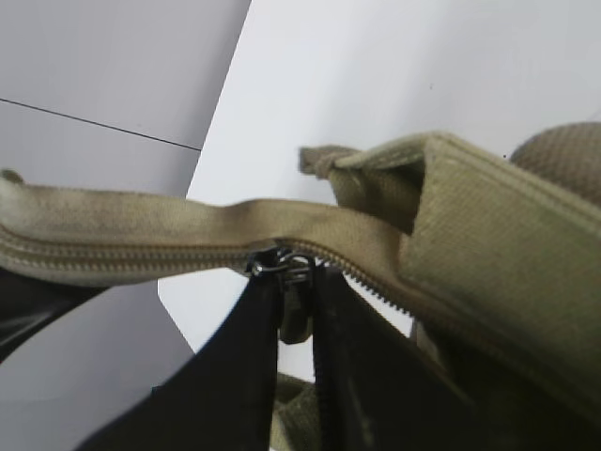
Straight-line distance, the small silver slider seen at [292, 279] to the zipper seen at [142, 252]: 1.4 inches.
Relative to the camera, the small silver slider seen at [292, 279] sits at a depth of 4.6 inches.
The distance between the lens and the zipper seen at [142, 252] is 4.1 inches.
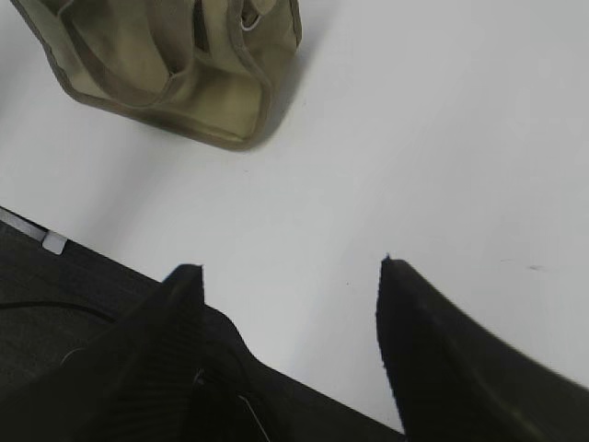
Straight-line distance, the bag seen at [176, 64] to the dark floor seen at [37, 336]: 37.2 inches.
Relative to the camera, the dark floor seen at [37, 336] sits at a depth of 42.2 inches.
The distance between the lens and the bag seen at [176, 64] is 15.8 inches.
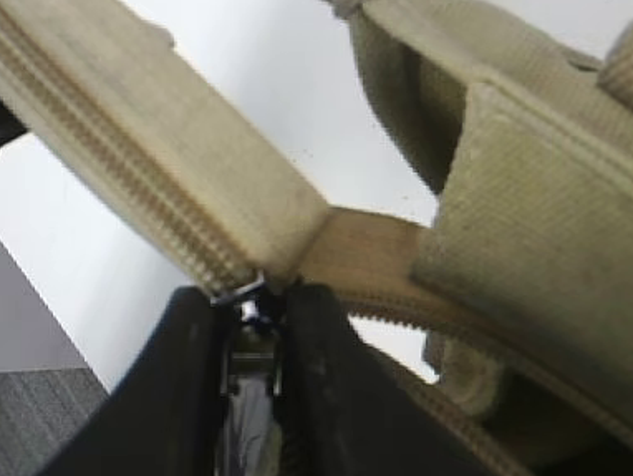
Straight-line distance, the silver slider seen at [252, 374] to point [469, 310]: 1.4 inches.
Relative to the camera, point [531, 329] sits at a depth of 4.7 inches.
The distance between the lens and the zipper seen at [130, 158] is 4.3 inches.
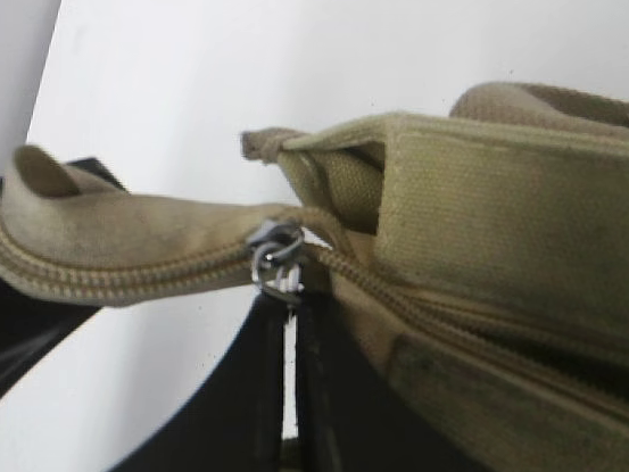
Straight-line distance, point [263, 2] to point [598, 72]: 9.6 inches.
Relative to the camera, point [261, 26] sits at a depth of 16.7 inches.
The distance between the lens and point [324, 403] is 3.1 inches.
